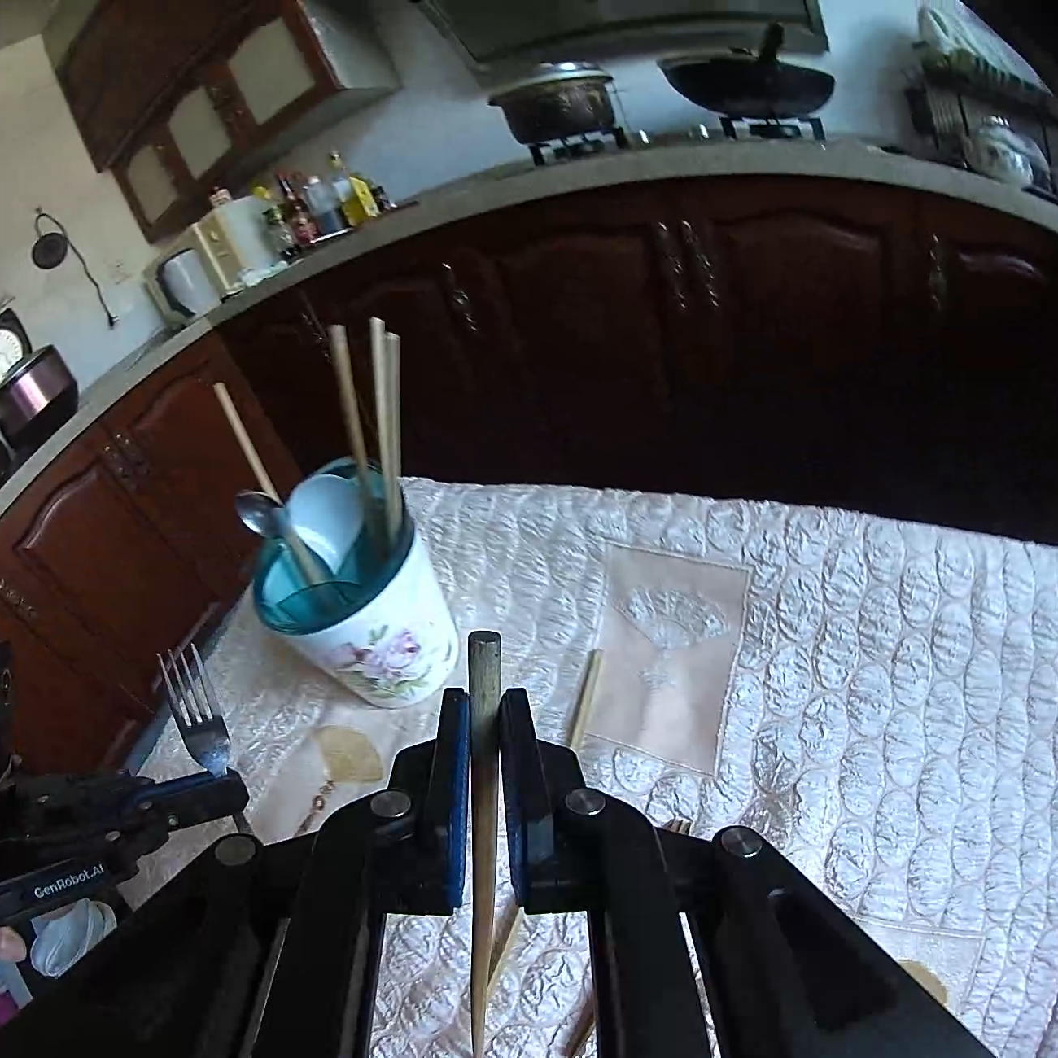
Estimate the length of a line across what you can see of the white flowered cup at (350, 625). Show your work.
Actual size ≈ 10.3 cm
Opposite edges: (291, 647), (442, 592)
Size in pixels = √((442 - 291)² + (647 - 592)²) = 161 px
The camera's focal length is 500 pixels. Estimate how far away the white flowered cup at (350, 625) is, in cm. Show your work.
Distance from the camera = focal length · actual size / size in pixels = 500 · 10.3 / 161 = 32.0 cm
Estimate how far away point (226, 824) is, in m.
0.319
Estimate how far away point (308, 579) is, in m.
0.348
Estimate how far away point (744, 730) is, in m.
0.249
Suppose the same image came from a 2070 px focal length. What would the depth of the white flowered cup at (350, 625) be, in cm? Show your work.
Distance from the camera = focal length · actual size / size in pixels = 2070 · 10.3 / 161 = 132.4 cm
